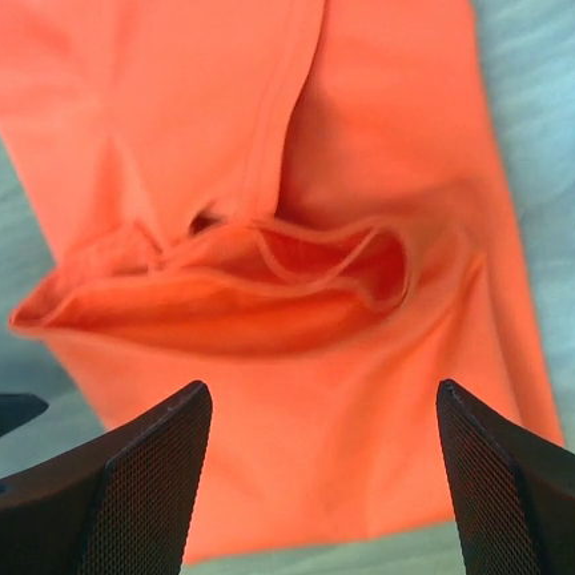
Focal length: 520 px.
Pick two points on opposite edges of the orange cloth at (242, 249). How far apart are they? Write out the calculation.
Physical size ≈ 22.9 cm
Edges: (31, 294), (508, 194)
Size in pixels = √((508 - 31)² + (294 - 194)²) = 487 px
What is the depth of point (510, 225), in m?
0.211
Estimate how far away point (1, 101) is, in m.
0.245
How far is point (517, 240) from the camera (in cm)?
21.2
